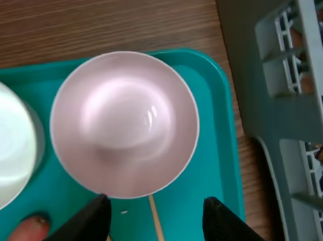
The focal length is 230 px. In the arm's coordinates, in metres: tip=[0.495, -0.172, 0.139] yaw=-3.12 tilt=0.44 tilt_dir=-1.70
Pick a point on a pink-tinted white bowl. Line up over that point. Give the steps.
Pink-tinted white bowl: pixel (123, 124)
Where the gripper would land: (147, 158)
Error right in the picture ≈ -0.023 m
Error up in the picture ≈ 0.032 m
Picture right, in the arm's axes = (cos(yaw), sin(yaw)) = (cos(-3.12), sin(-3.12)) = (-1.000, -0.022)
Picture up, in the arm's axes = (-sin(yaw), cos(yaw)) = (0.022, -1.000)
Move = error right × picture right + error up × picture up = -0.023 × (-1.000, -0.022) + 0.032 × (0.022, -1.000) = (0.024, -0.031) m
Target = tip + move = (0.495, -0.172) + (0.024, -0.031) = (0.519, -0.203) m
Distance to move = √(0.024² + (-0.031)²) = 0.039 m
Already lined up (within 0.02 m)? 0.039 ≥ 0.02, so no
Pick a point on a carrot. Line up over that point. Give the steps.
Carrot: pixel (25, 232)
Where the gripper would land: (147, 158)
Error right in the picture ≈ -0.110 m
Error up in the picture ≈ -0.068 m
Picture right, in the arm's axes = (cos(yaw), sin(yaw)) = (cos(-3.12), sin(-3.12)) = (-1.000, -0.022)
Picture up, in the arm's axes = (-sin(yaw), cos(yaw)) = (0.022, -1.000)
Move = error right × picture right + error up × picture up = -0.110 × (-1.000, -0.022) + (-0.068) × (0.022, -1.000) = (0.109, 0.070) m
Target = tip + move = (0.495, -0.172) + (0.109, 0.070) = (0.604, -0.102) m
Distance to move = √(0.109² + 0.070²) = 0.130 m
Already lined up (within 0.02 m)? 0.130 ≥ 0.02, so no
